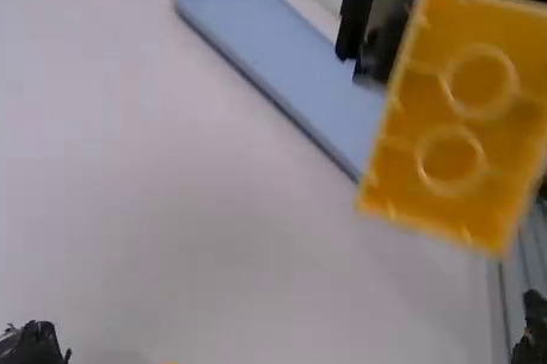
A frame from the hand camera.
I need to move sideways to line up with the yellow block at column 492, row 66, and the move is 3.8 cm right.
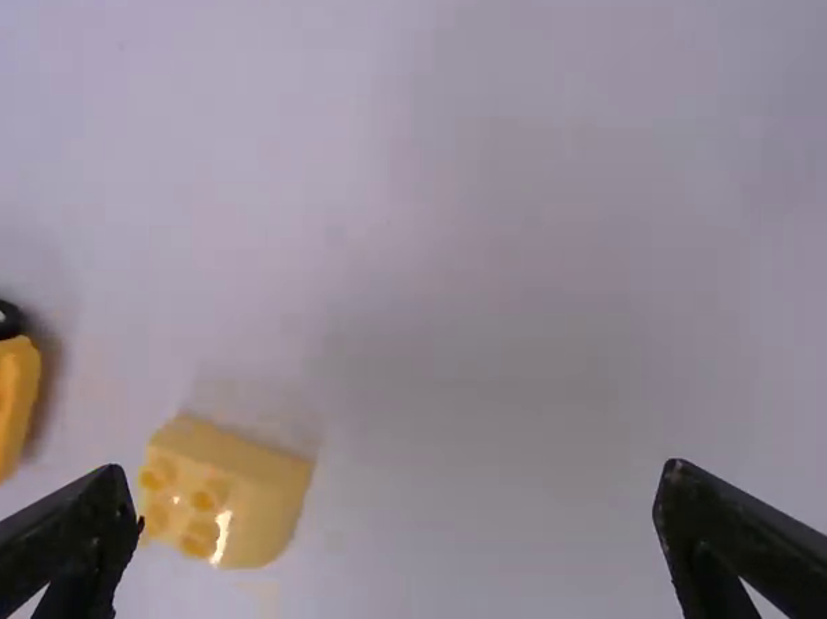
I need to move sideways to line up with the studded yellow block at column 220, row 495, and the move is 4.9 cm left.
